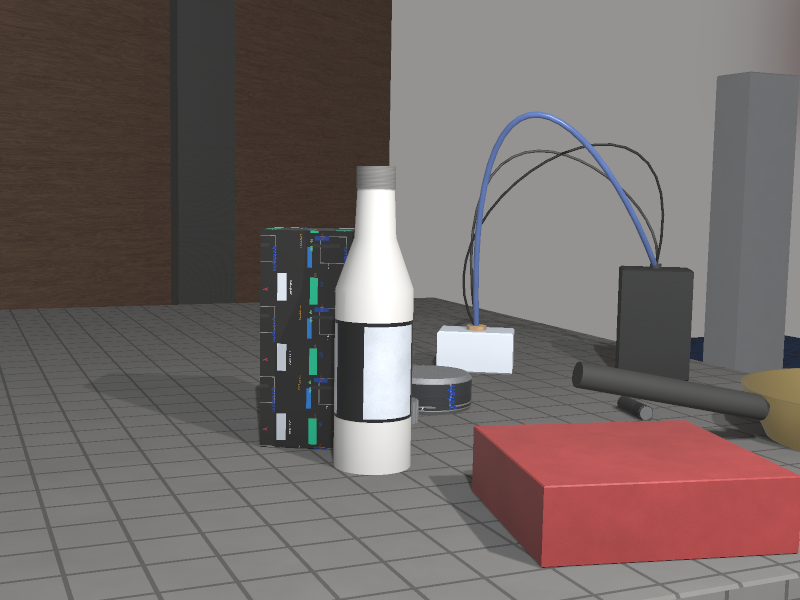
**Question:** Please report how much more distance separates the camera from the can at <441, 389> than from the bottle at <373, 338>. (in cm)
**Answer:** With the bottle at <373, 338> set to zero depth, the can at <441, 389> sits at 21.7cm.

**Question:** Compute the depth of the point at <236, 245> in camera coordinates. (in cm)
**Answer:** Judging by eye, the point at <236, 245> is 454.5cm from the camera.

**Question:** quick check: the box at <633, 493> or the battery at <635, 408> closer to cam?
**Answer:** Out of the box at <633, 493> and the battery at <635, 408>, closest to the camera is the box.

